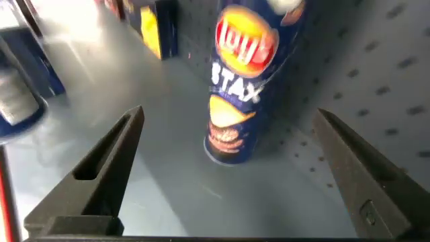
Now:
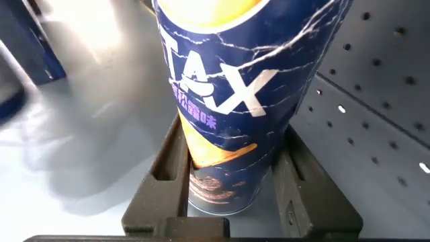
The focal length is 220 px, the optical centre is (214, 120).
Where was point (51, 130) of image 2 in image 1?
[57, 135]
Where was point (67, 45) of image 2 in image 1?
[65, 65]
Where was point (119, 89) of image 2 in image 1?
[110, 102]
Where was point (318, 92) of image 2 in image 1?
hidden
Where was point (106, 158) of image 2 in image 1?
hidden
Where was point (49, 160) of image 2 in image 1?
[58, 159]
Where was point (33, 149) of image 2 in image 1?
[45, 151]
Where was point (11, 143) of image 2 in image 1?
[27, 146]
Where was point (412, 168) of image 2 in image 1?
[315, 156]
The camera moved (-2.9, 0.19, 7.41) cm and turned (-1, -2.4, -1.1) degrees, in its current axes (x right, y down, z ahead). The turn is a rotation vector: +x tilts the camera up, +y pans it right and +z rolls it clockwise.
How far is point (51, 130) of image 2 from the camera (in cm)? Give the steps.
Same point in image 1: (57, 135)
Lens distortion: small
Corrected for the turn = (57, 135) rotated by (1, 2.4, 1.1) degrees = (70, 128)
Shift in x = 70 - 51 = 19 px
Pixels from centre = 70 - 214 = -144 px
Depth = (focal length · move right - pixels from centre · move ahead) / shift = (220 · (-2.9) - (-144) · 7.41) / 19 = (-638 - (-1067.04)) / 19 = 429.04 / 19 = 22.6 cm
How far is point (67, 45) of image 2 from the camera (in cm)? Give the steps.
Same point in image 1: (65, 65)
Lens distortion: small
Corrected for the turn = (65, 65) rotated by (1, 2.4, 1.1) degrees = (79, 60)
Shift in y = 60 - 45 = 15 px
Pixels from centre = 60 - 120 = -60 px
Depth = (focal length · move down - pixels from centre · move ahead) / shift = (220 · 0.19 - (-60) · 7.41) / 15 = (41.8 - (-444.6)) / 15 = 486.4 / 15 = 32.4 cm
